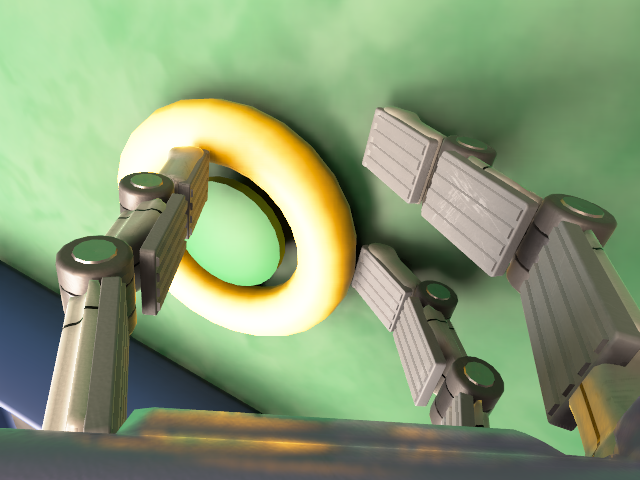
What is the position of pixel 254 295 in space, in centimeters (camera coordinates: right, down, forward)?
(-3.1, 2.6, 19.9)

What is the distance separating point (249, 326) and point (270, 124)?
3.75 inches

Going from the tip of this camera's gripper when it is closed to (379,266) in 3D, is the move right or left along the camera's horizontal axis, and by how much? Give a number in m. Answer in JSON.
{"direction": "right", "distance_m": 0.028}

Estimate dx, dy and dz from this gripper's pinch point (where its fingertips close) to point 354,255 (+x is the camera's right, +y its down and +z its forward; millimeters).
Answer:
(19, 16, 19)

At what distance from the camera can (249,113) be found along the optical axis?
0.149 metres

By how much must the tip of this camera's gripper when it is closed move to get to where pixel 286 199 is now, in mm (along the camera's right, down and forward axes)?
(-6, -5, 3)

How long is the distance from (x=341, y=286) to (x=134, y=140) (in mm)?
100

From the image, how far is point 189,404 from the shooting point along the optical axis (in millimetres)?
267

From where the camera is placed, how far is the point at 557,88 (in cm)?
12.2

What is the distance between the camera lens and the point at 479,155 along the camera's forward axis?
0.111m

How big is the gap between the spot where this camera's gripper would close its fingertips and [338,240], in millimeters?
19

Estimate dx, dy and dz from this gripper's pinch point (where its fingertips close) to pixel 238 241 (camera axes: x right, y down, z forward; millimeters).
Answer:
(-28, 10, 29)

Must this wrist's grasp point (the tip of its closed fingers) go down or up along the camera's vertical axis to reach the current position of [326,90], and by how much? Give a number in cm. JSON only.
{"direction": "up", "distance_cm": 4.3}

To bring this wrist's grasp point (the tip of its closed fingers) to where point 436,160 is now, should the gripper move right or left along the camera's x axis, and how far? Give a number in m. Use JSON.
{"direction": "right", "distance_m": 0.039}

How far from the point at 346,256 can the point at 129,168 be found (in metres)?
0.095

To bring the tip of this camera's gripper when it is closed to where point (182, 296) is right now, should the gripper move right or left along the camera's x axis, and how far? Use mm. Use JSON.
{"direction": "left", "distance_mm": 61}

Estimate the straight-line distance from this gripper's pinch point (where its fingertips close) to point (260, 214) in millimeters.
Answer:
27

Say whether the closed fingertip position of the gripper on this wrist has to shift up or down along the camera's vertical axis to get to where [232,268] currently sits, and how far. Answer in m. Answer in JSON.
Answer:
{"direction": "down", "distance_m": 0.022}

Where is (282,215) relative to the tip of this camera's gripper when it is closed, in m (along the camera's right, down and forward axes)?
(-0.011, -0.001, 0.039)

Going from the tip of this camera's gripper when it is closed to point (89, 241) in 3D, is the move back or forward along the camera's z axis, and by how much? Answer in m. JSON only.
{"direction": "back", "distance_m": 0.054}
